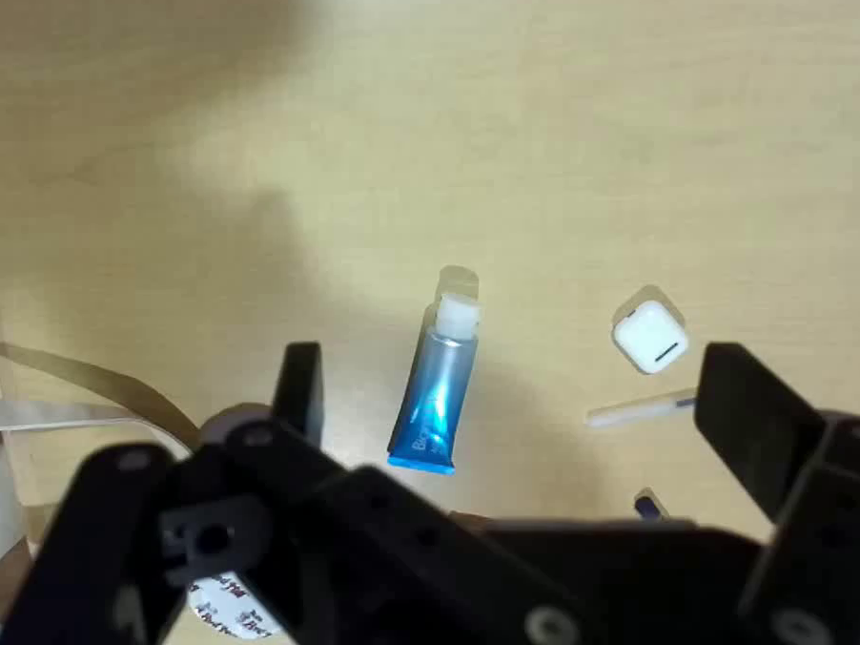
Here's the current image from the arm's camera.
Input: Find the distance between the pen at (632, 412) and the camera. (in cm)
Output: Close to 57.1 centimeters.
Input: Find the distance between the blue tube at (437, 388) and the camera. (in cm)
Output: Close to 53.1 centimeters.
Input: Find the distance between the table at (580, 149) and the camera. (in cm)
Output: Close to 50.1 centimeters.
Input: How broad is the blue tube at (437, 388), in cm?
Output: 4.2 centimeters, roughly.
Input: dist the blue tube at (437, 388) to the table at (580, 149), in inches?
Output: ~8.0 inches
